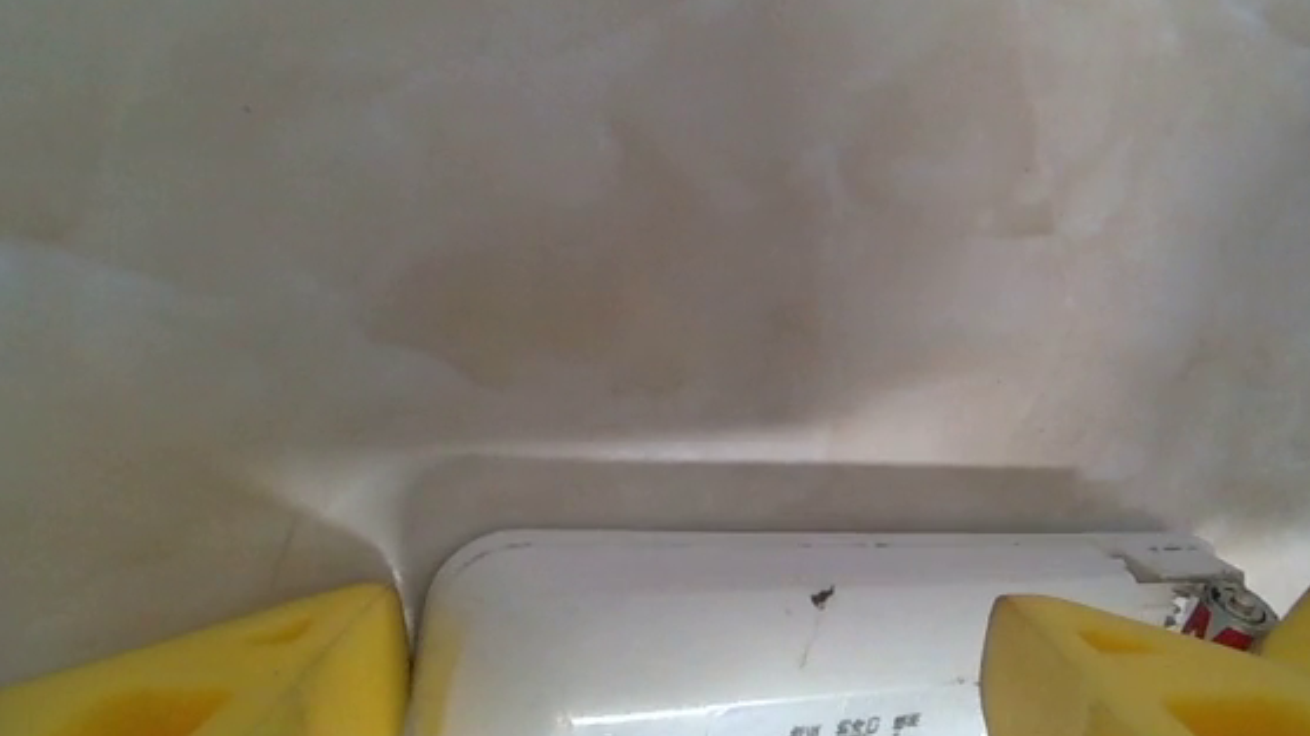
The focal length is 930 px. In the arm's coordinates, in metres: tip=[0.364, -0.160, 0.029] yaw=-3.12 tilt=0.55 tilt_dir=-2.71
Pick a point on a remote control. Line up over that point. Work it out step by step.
Remote control: pixel (730, 716)
Spot straight below the gripper: (698, 636)
Gap right in the picture ~ 0.002 m
Gap up in the picture ~ -0.008 m
Picture right, in the arm's axes = (cos(yaw), sin(yaw)) = (cos(-3.12), sin(-3.12)) = (-1.000, -0.022)
Picture up, in the arm's axes = (-sin(yaw), cos(yaw)) = (0.022, -1.000)
Move = gap right * picture right + gap up * picture up = 0.002 * (-1.000, -0.022) + (-0.008) * (0.022, -1.000) = (-0.002, 0.008) m
Target = tip + move = (0.364, -0.160) + (-0.002, 0.008) = (0.362, -0.152) m
Length of the move = sqrt((-0.002)**2 + 0.008**2) = 0.008 m
Already lined up (within 0.02 m)? 0.008 < 0.02, so yes
